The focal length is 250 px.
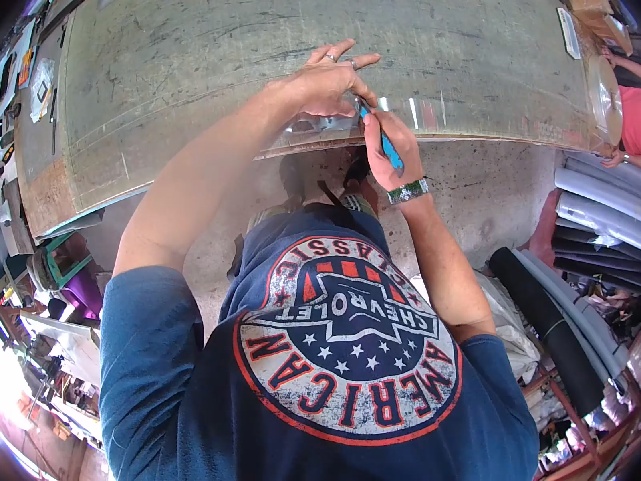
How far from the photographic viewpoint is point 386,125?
293 millimetres

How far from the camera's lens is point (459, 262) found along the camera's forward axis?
0.308 m

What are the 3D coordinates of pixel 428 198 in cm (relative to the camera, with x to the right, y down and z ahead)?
(15.1, -5.9, 31.9)

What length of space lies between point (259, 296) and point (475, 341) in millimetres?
296

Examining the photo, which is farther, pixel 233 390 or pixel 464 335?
pixel 464 335

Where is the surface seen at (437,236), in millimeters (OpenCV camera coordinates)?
(160, -5, 313)

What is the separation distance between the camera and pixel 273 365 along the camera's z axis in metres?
0.180

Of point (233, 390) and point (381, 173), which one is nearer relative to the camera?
point (233, 390)

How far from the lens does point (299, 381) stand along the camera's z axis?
0.168m

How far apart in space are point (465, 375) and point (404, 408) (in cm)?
10.1

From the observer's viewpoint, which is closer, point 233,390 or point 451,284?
point 233,390

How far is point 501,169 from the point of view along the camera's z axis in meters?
1.244

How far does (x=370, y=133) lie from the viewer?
0.998 ft

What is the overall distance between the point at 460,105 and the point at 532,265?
1.863 metres

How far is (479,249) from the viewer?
151.0 centimetres

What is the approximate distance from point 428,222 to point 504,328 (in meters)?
1.090

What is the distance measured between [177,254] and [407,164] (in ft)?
0.965

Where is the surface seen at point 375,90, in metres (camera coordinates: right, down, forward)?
(0.088, -0.245, 0.342)

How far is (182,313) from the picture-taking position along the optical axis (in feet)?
0.612

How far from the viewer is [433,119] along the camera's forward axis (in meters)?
0.367

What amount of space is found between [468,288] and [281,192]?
3.379ft
